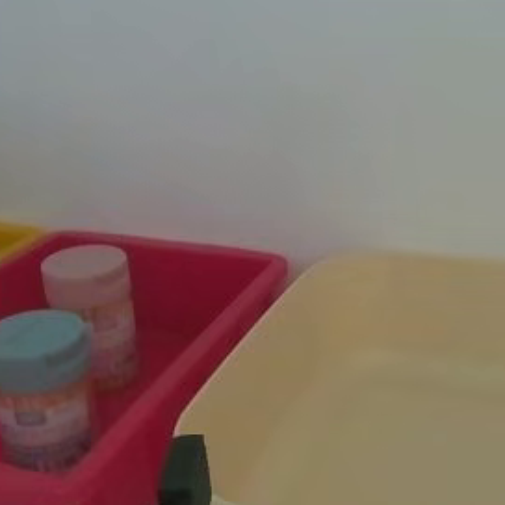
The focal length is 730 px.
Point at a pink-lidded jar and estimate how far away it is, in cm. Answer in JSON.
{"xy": [88, 279], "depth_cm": 41.5}
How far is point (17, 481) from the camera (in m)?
0.28
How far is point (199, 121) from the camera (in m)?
0.47
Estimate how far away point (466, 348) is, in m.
0.47
